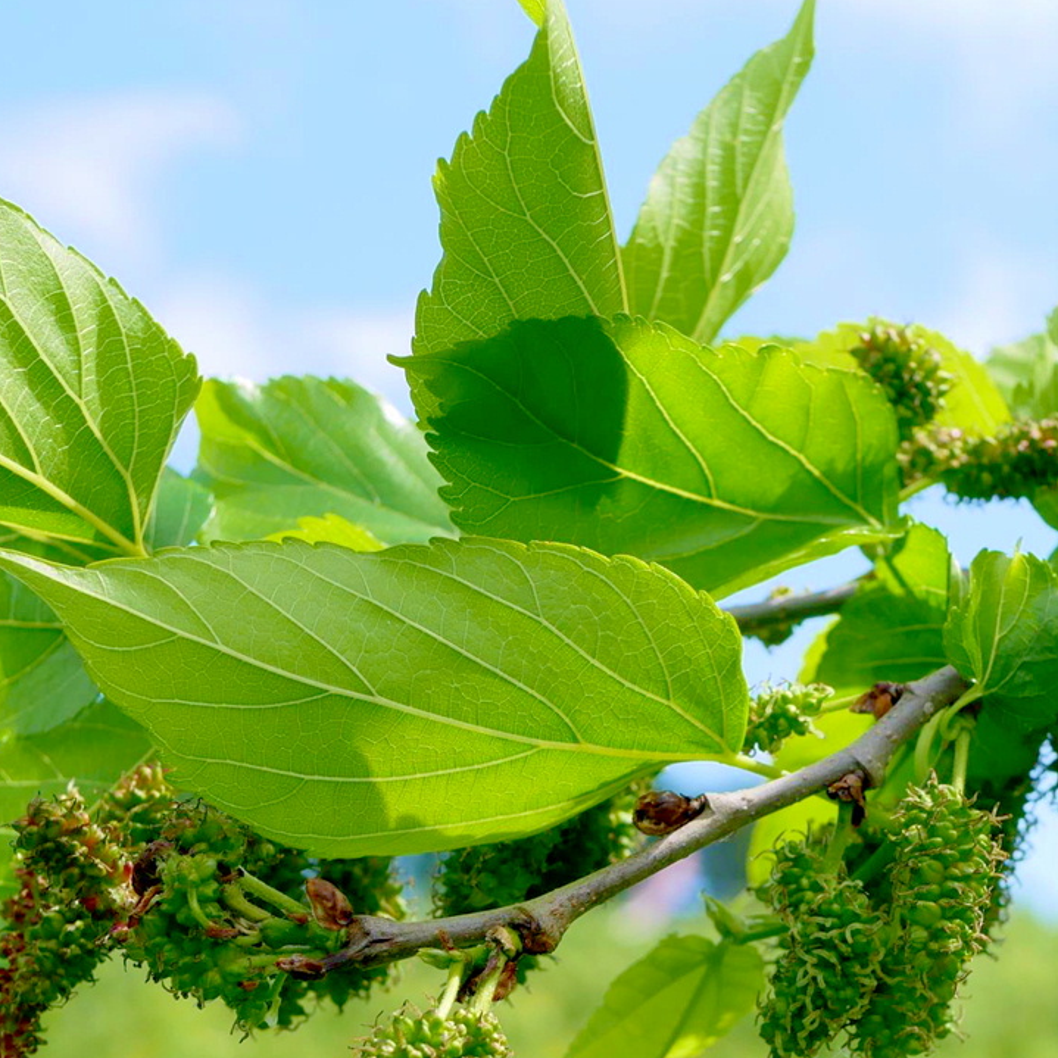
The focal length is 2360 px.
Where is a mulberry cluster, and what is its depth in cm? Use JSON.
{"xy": [167, 914], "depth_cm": 19.5}
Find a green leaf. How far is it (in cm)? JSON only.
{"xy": [403, 679], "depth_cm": 18.9}
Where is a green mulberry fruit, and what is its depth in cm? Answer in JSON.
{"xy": [929, 923], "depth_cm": 20.3}
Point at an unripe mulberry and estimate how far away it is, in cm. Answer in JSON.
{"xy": [49, 930], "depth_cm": 20.1}
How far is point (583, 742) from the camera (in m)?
0.197
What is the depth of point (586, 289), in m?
0.210
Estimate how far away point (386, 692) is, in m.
0.189
